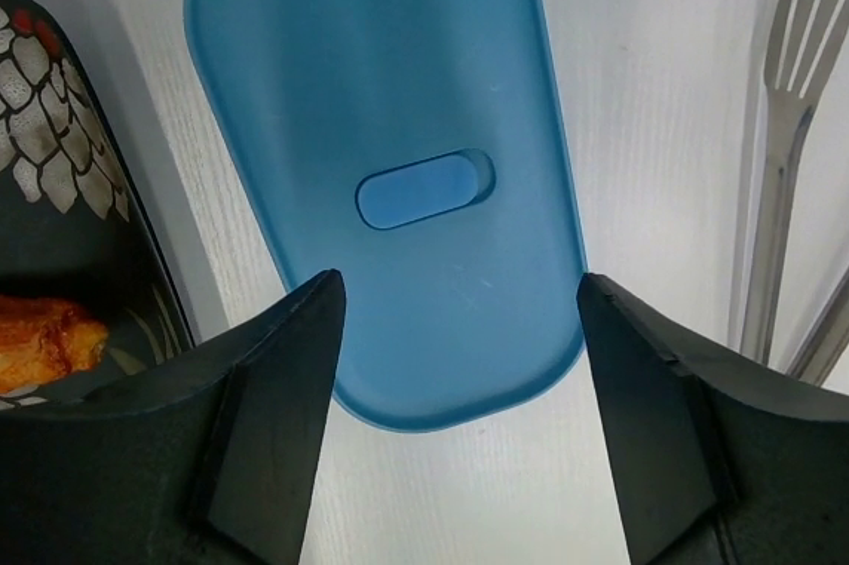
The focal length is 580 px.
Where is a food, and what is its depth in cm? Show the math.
Location: (51, 341)
Endpoints: (52, 298), (52, 380)
Size in pixels = 380 - 298 = 82 px
Physical size ≈ 3.0 cm
Distance from the camera = focal length · physical size / size in pixels = 580 · 3.0 / 82 = 21.2 cm
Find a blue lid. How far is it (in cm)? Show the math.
Location: (364, 20)
Endpoints: (243, 179), (558, 112)
Size in pixels = √((558 - 243)² + (179 - 112)²) = 322 px
Physical size ≈ 10.1 cm
Distance from the camera = focal length · physical size / size in pixels = 580 · 10.1 / 322 = 18.2 cm
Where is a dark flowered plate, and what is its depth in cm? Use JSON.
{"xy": [74, 232], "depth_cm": 20.8}
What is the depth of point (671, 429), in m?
0.088
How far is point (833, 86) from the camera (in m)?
0.264
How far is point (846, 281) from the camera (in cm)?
30.6
